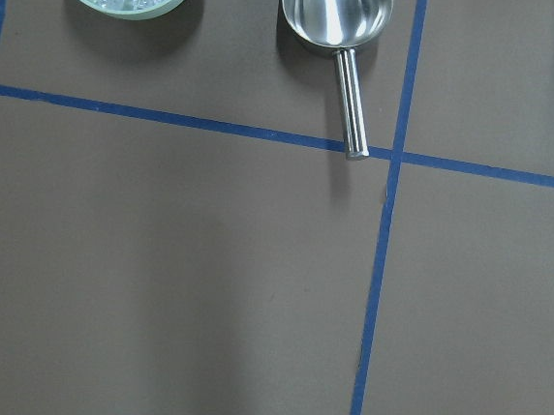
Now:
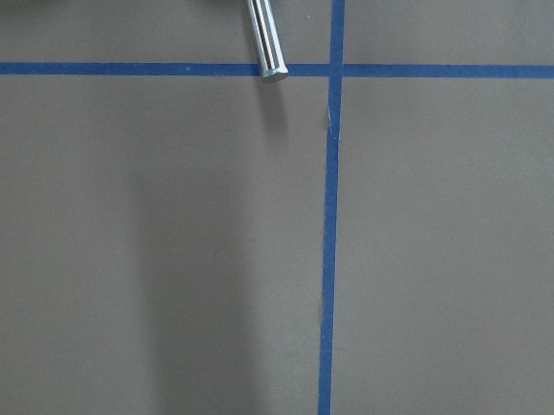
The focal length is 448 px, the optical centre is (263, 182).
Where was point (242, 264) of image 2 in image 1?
[294, 310]
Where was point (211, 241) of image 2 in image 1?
[270, 285]
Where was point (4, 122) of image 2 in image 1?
[103, 154]
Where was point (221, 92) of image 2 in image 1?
[298, 158]
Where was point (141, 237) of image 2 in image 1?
[208, 273]
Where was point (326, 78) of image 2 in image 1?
[388, 161]
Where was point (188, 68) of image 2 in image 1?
[273, 134]
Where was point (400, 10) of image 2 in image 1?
[455, 115]
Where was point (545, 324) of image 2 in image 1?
[547, 397]
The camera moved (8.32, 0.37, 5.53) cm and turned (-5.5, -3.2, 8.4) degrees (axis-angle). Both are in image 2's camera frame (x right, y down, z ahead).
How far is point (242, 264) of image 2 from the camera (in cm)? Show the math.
Same point in image 1: (294, 310)
Lens distortion: small
Without the rotation = (294, 310) rotated by (5.5, 3.2, -8.4) degrees = (333, 258)
Shift in x = 333 - 242 = 91 px
Pixels from centre = 333 - 263 = 70 px
Depth = (focal length * move right - pixels from centre * move ahead) / shift = (448 * 8.32 - 70 * 5.53) / 91 = (3727.36 - 387.1) / 91 = 3340.26 / 91 = 36.7 cm
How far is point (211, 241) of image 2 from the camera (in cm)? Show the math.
Same point in image 1: (270, 285)
Lens distortion: small
Without the rotation = (270, 285) rotated by (5.5, 3.2, -8.4) degrees = (306, 237)
Shift in x = 306 - 211 = 95 px
Pixels from centre = 306 - 263 = 43 px
Depth = (focal length * move right - pixels from centre * move ahead) / shift = (448 * 8.32 - 43 * 5.53) / 95 = (3727.36 - 237.79) / 95 = 3489.57 / 95 = 36.7 cm
